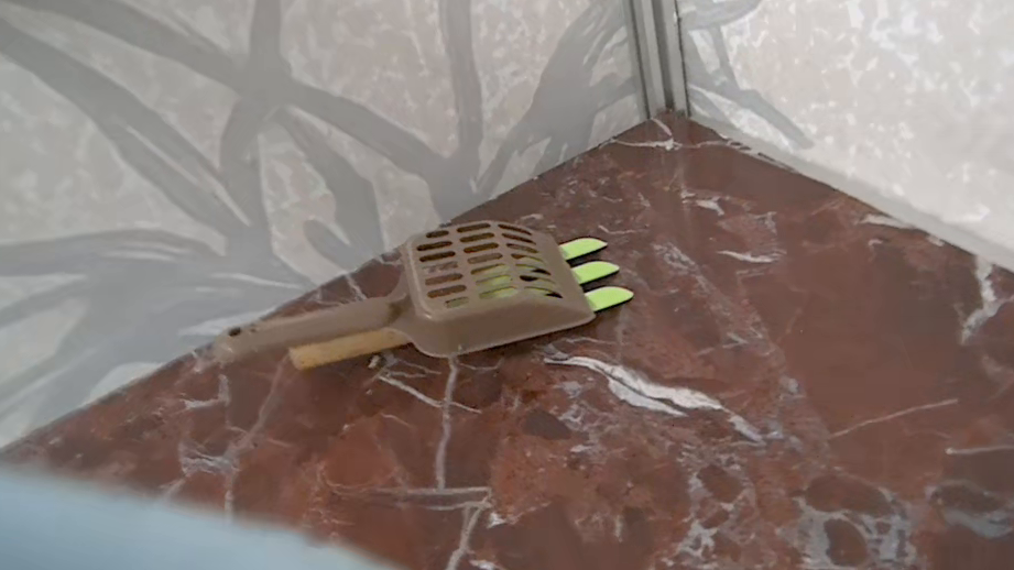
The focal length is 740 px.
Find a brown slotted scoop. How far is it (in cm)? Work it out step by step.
Location: (490, 286)
Opposite edges: (211, 350), (569, 262)
Size in pixels = √((569 - 211)² + (350 - 262)²) = 369 px
True size ≈ 19.7 cm
Depth = focal length × true size / size in pixels = 740 × 19.7 / 369 = 39.5 cm
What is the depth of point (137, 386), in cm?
45.0
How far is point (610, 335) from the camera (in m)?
0.407
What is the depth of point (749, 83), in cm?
56.2
